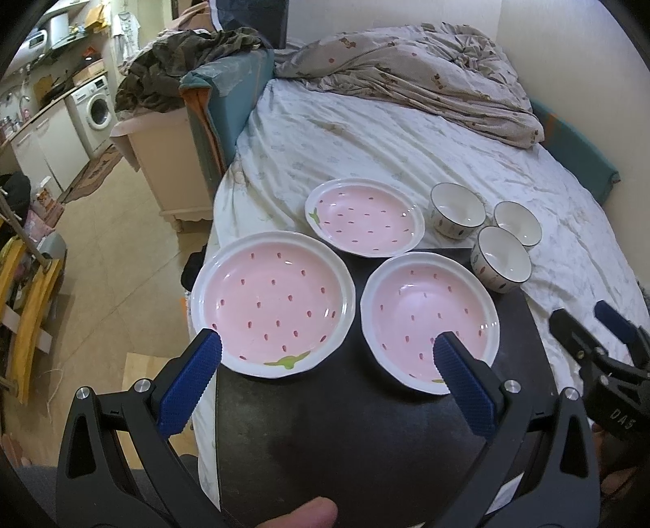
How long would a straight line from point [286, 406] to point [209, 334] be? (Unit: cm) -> 19.1 cm
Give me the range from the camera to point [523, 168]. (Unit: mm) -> 613 mm
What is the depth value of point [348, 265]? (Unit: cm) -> 35.6 cm
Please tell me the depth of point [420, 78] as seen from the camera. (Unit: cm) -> 77.4 cm
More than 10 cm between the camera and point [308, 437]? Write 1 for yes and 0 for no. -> 1
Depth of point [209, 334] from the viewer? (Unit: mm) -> 95 mm
